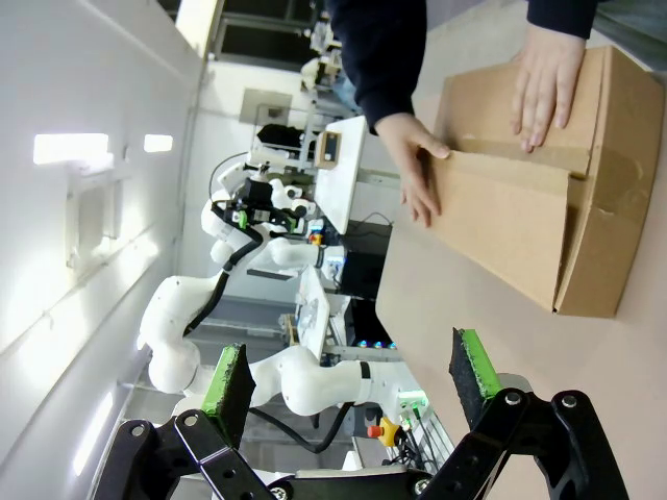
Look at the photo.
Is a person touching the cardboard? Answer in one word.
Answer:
Yes
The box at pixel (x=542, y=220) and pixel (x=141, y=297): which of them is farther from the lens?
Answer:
pixel (x=141, y=297)
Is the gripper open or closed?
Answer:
It is open.
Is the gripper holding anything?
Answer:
No, there is nothing between its jaws.
